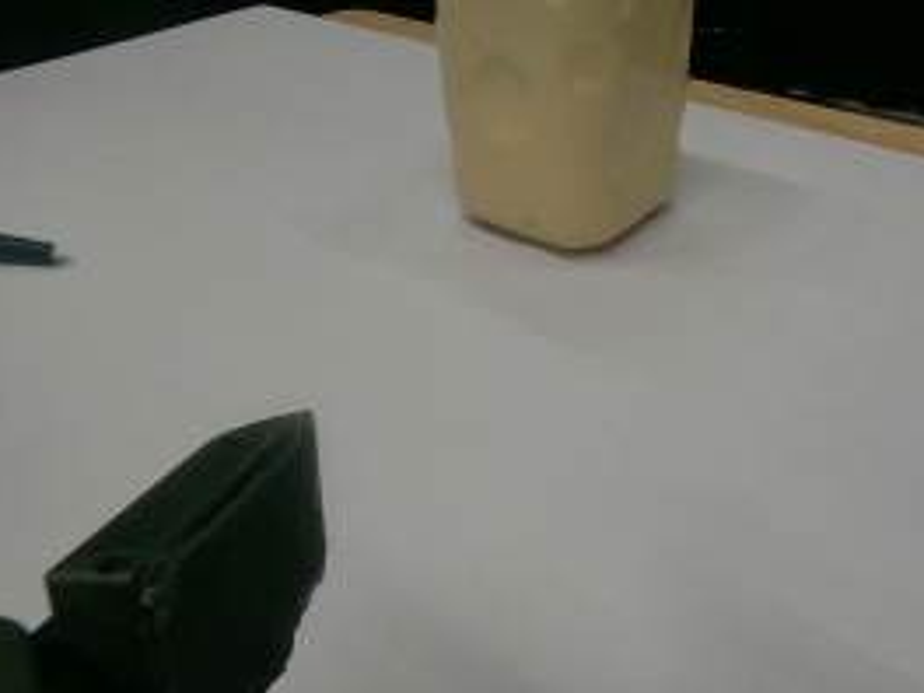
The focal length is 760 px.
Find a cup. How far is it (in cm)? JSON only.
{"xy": [568, 113], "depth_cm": 27.8}
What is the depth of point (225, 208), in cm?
36.7
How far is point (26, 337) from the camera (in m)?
0.288
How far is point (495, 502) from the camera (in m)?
0.222
